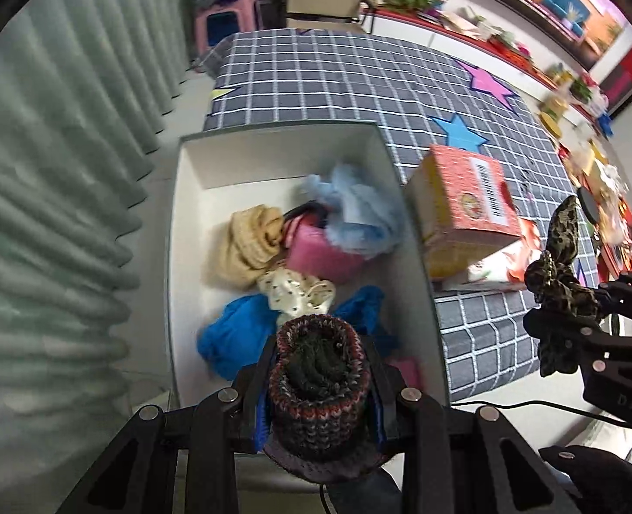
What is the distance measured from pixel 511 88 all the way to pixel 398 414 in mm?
914

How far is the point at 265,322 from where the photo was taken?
231 millimetres

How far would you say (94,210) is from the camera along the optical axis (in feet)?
2.047

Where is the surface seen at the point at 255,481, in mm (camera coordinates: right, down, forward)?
(-192, 693, 602)

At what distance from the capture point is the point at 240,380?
84mm

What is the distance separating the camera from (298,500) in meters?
0.501

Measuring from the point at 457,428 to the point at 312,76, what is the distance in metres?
0.518

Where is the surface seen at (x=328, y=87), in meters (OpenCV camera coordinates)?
(0.020, -0.295, 0.400)

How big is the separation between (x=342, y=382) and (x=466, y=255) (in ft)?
0.629

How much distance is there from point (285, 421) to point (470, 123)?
574mm

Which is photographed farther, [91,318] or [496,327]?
[91,318]

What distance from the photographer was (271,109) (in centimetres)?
37.1

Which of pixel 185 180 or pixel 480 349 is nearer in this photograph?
pixel 185 180

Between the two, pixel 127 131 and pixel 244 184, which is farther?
pixel 127 131

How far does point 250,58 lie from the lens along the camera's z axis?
0.416 meters

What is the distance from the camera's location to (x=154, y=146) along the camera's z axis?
949 millimetres

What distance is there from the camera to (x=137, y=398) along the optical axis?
26.61 inches

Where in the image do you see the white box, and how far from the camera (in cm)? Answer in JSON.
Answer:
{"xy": [281, 160], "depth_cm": 29.5}
